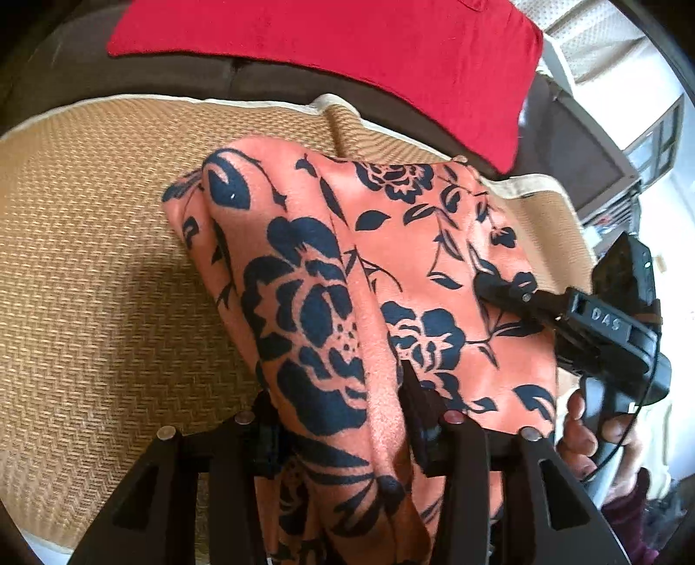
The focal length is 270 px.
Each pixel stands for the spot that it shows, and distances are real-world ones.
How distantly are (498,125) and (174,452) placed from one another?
27.60 inches

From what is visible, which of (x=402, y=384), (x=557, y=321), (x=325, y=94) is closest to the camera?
(x=402, y=384)

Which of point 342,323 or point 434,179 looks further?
point 434,179

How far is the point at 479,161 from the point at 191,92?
24.07 inches

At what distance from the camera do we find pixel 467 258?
181mm

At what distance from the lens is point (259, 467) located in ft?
0.216

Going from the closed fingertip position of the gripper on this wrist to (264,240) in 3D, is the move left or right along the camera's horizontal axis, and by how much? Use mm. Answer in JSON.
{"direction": "left", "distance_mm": 25}

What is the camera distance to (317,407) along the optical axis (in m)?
0.070

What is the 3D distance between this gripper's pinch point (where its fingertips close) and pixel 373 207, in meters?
0.101

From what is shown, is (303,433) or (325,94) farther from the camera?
(325,94)

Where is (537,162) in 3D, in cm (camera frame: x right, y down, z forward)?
(52.3, -36.3, 52.5)

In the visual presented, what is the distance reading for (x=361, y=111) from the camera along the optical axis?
380 millimetres

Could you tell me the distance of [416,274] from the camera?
0.162m

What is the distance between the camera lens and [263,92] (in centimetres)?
30.8

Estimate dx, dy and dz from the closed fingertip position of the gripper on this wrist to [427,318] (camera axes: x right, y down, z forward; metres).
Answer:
(0.048, -0.021, 0.024)

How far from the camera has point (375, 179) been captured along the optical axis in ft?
0.566

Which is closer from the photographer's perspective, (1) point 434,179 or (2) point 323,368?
(2) point 323,368

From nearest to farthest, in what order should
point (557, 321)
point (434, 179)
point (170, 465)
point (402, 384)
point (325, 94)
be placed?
point (170, 465) → point (402, 384) → point (557, 321) → point (434, 179) → point (325, 94)

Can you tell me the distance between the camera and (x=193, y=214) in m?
0.090

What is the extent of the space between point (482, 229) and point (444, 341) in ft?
0.355

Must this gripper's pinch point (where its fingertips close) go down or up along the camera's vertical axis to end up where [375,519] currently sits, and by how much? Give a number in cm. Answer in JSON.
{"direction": "down", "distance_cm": 3.7}

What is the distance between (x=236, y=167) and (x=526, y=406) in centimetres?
20.6

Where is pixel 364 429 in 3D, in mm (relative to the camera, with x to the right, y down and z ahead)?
(5, 40, 73)

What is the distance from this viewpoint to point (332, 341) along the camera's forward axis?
0.077 m

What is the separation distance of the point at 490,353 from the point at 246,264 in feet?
0.521

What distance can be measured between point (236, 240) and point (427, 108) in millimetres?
494

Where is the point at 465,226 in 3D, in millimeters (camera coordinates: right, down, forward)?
(93, -54, 189)
